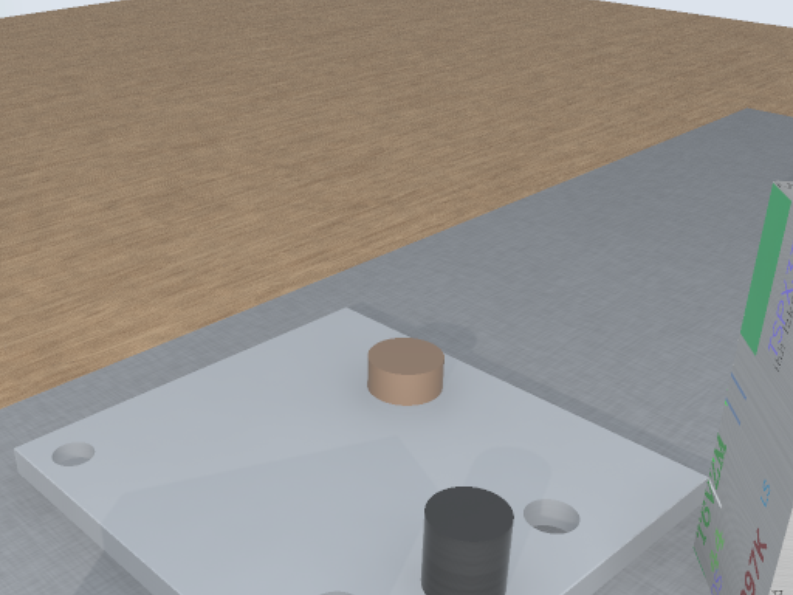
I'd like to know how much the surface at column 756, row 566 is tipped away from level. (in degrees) 90 deg
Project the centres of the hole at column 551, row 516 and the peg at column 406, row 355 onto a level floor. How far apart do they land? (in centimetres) 10 cm
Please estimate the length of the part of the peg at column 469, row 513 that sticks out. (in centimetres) 3 cm
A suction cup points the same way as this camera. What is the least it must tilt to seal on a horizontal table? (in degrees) 64 deg
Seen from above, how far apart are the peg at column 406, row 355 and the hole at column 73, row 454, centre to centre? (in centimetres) 15 cm
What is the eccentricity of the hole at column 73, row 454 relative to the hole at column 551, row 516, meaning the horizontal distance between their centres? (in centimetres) 19 cm
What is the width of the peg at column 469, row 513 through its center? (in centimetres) 3 cm
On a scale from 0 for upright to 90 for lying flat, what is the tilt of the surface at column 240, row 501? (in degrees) 90 deg
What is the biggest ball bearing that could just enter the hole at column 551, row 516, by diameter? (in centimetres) 2 cm
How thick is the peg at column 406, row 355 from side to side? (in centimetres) 3 cm
